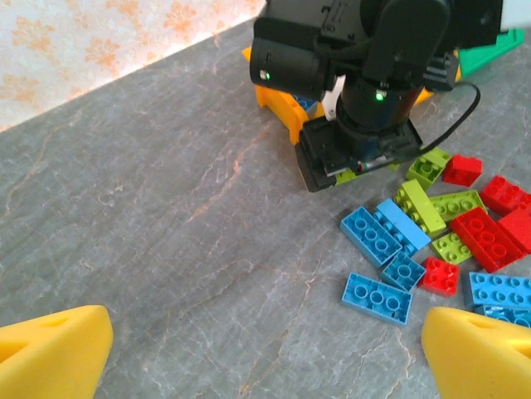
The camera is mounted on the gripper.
1. Which way should a virtual pan shift the view, right or left, so that the light blue plastic brick located at column 371, row 238 drifts toward the edge?
left
2. Reading the objects left to right like words in a sentence, does the blue lego located at column 484, row 288 come after or before the light blue plastic brick located at column 371, row 238?
after
